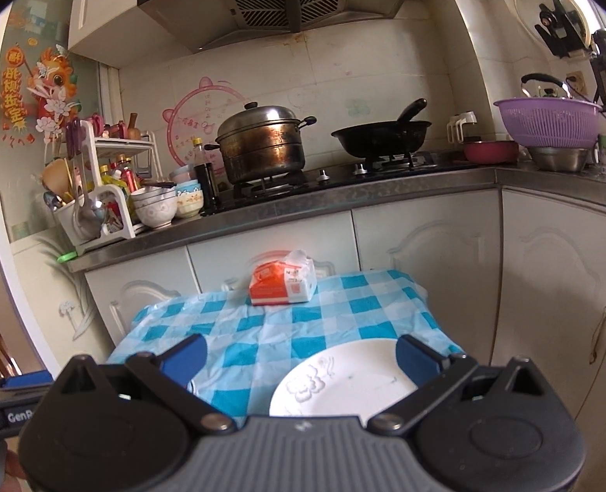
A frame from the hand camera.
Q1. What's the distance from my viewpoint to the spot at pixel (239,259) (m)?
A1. Roughly 0.691 m.

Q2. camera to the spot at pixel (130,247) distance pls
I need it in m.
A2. Roughly 0.672 m.

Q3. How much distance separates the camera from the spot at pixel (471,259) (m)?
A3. Roughly 0.678 m.

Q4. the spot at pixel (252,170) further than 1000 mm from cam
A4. Nope.

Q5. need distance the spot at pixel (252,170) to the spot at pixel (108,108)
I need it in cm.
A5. Roughly 85.4 cm.

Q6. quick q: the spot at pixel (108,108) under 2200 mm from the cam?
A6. Yep.

